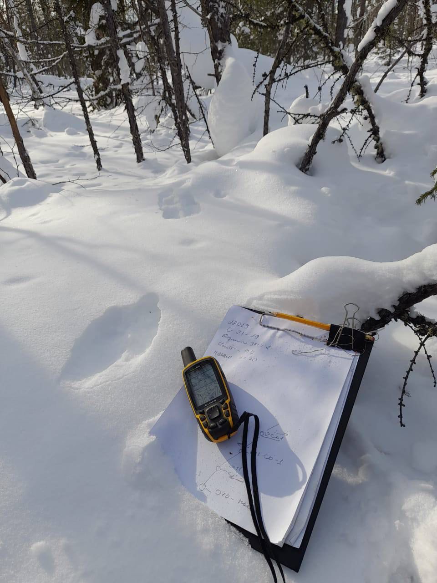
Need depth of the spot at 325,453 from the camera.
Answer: 520mm
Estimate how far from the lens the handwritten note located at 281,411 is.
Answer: 565mm
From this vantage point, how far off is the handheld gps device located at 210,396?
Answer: 570mm
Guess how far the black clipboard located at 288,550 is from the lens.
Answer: 473mm
